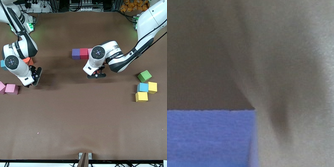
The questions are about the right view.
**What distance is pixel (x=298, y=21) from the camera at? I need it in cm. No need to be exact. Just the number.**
17

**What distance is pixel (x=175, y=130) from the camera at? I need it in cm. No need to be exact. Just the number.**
16

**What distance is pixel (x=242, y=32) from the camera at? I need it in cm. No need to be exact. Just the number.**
17

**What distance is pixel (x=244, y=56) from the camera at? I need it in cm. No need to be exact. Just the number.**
18

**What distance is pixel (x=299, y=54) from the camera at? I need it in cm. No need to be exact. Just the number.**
18

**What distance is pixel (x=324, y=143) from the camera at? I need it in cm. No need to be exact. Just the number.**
19

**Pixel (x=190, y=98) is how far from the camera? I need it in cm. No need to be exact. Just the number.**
19

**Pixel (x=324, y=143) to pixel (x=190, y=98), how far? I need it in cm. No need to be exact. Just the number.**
8

